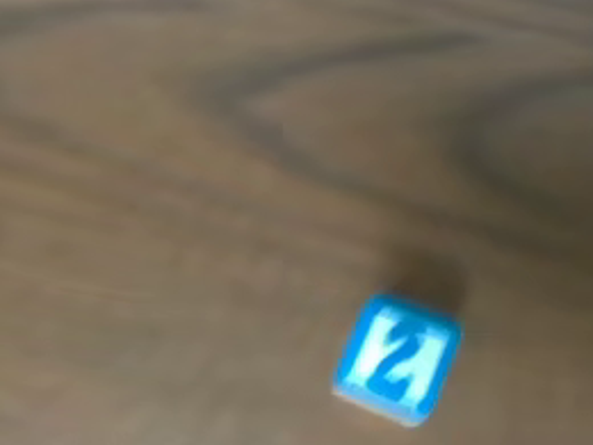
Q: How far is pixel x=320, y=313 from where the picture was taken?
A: 25.7 centimeters
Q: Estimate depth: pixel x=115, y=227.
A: 27.1 centimeters
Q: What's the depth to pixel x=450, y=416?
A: 24.5 centimeters
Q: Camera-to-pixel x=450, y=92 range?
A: 27.9 centimeters
